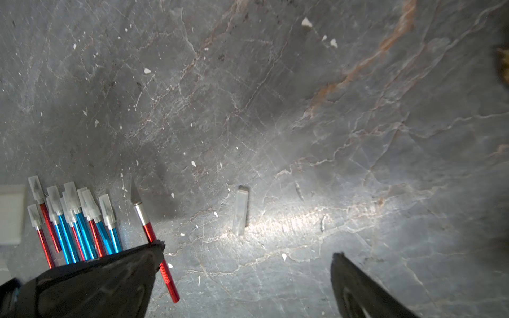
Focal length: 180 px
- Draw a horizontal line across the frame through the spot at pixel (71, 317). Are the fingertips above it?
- Yes.
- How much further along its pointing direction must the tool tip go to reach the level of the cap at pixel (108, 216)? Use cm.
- 13.0 cm.
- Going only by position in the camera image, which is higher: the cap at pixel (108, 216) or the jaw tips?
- The cap at pixel (108, 216).
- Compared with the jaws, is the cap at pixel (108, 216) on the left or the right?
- Left.
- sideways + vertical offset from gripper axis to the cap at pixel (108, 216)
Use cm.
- Left by 19.6 cm; down by 9.5 cm.
